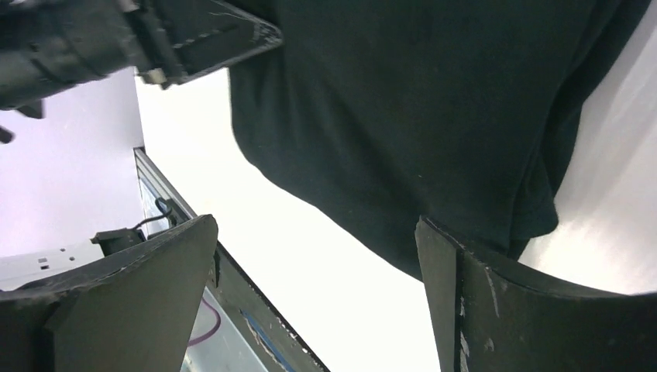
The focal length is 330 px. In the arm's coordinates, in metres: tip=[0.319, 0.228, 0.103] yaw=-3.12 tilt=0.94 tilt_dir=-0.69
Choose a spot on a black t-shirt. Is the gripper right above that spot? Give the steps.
Black t-shirt: pixel (404, 116)
Where the gripper would land: (410, 184)
Offset right in the picture ~ -0.006 m
Offset up in the picture ~ 0.040 m
Picture right, in the arm's axes = (cos(yaw), sin(yaw)) = (cos(-3.12), sin(-3.12)) = (-1.000, -0.022)
Picture up, in the arm's axes = (-sin(yaw), cos(yaw)) = (0.022, -1.000)
Move = offset right * picture right + offset up * picture up = -0.006 * (-1.000, -0.022) + 0.040 * (0.022, -1.000) = (0.007, -0.040) m
Goal = tip + move = (0.319, 0.228) + (0.007, -0.040) = (0.326, 0.188) m
Distance to move = sqrt(0.007**2 + (-0.040)**2) = 0.041 m
Lined up (within 0.02 m)? 0.041 >= 0.02, so no
